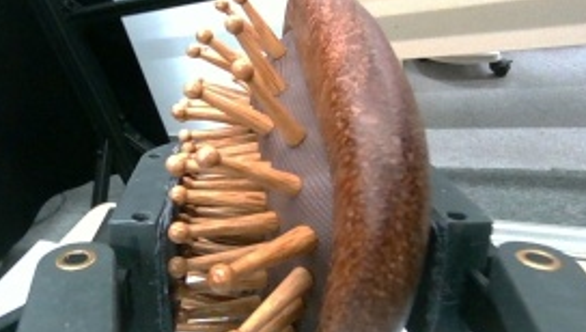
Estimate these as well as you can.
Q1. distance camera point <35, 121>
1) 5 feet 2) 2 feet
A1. 1

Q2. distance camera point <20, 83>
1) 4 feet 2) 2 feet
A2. 1

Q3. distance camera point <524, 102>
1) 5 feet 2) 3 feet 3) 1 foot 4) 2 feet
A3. 1

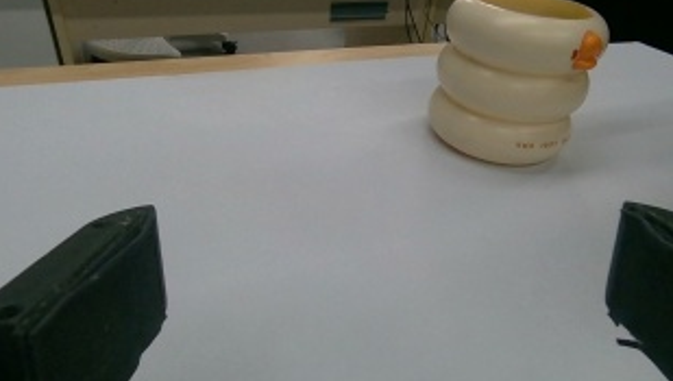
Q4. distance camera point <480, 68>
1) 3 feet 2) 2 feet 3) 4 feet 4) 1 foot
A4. 4

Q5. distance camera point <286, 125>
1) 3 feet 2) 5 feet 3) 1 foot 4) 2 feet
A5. 3

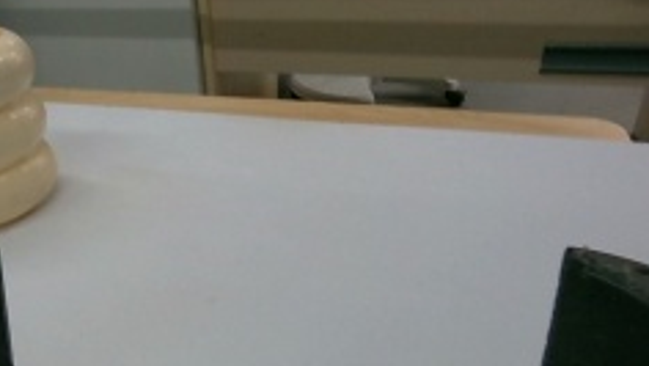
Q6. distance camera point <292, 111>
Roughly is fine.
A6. 2 feet

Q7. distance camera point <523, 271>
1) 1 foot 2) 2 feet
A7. 1

